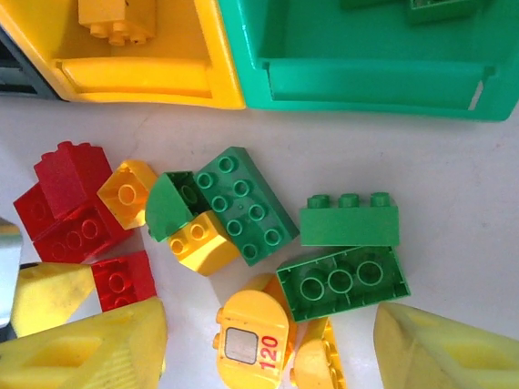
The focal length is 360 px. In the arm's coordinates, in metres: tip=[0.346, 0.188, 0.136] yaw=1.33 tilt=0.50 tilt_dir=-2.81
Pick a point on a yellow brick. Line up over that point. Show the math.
Yellow brick: pixel (114, 4)
Going straight down, the gripper lands at: (321, 249)
Error right in the picture ~ -0.116 m
Error up in the picture ~ 0.133 m
Picture right, in the arm's axes = (cos(yaw), sin(yaw)) = (cos(1.33), sin(1.33)) = (0.238, 0.971)
Picture up, in the arm's axes = (-sin(yaw), cos(yaw)) = (-0.971, 0.238)
Move = error right * picture right + error up * picture up = -0.116 * (0.238, 0.971) + 0.133 * (-0.971, 0.238) = (-0.157, -0.081) m
New position = tip + move = (0.346, 0.188) + (-0.157, -0.081) = (0.189, 0.107) m
Length of the move = sqrt((-0.157)**2 + (-0.081)**2) = 0.177 m
Lined up to begin with (within 0.02 m)? 0.177 >= 0.02, so no
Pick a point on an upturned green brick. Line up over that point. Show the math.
Upturned green brick: pixel (345, 283)
Going straight down, the gripper lands at: (321, 249)
Error right in the picture ~ 0.011 m
Error up in the picture ~ -0.020 m
Picture right, in the arm's axes = (cos(yaw), sin(yaw)) = (cos(1.33), sin(1.33)) = (0.238, 0.971)
Picture up, in the arm's axes = (-sin(yaw), cos(yaw)) = (-0.971, 0.238)
Move = error right * picture right + error up * picture up = 0.011 * (0.238, 0.971) + (-0.020) * (-0.971, 0.238) = (0.022, 0.006) m
New position = tip + move = (0.346, 0.188) + (0.022, 0.006) = (0.368, 0.194) m
Length of the move = sqrt(0.022**2 + 0.006**2) = 0.023 m
Lined up to begin with (within 0.02 m)? 0.023 >= 0.02, so no
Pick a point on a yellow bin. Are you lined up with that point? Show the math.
Yellow bin: pixel (132, 75)
Going straight down, the gripper lands at: (321, 249)
Error right in the picture ~ -0.101 m
Error up in the picture ~ 0.091 m
Picture right, in the arm's axes = (cos(yaw), sin(yaw)) = (cos(1.33), sin(1.33)) = (0.238, 0.971)
Picture up, in the arm's axes = (-sin(yaw), cos(yaw)) = (-0.971, 0.238)
Move = error right * picture right + error up * picture up = -0.101 * (0.238, 0.971) + 0.091 * (-0.971, 0.238) = (-0.112, -0.076) m
New position = tip + move = (0.346, 0.188) + (-0.112, -0.076) = (0.234, 0.112) m
Length of the move = sqrt((-0.112)**2 + (-0.076)**2) = 0.135 m
Lined up (within 0.02 m)? 0.135 >= 0.02, so no
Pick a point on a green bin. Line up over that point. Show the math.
Green bin: pixel (368, 82)
Going straight down, the gripper lands at: (321, 249)
Error right in the picture ~ 0.022 m
Error up in the picture ~ 0.078 m
Picture right, in the arm's axes = (cos(yaw), sin(yaw)) = (cos(1.33), sin(1.33)) = (0.238, 0.971)
Picture up, in the arm's axes = (-sin(yaw), cos(yaw)) = (-0.971, 0.238)
Move = error right * picture right + error up * picture up = 0.022 * (0.238, 0.971) + 0.078 * (-0.971, 0.238) = (-0.071, 0.040) m
New position = tip + move = (0.346, 0.188) + (-0.071, 0.040) = (0.275, 0.228) m
Length of the move = sqrt((-0.071)**2 + 0.040**2) = 0.081 m
Lined up to begin with (within 0.02 m)? 0.081 >= 0.02, so no
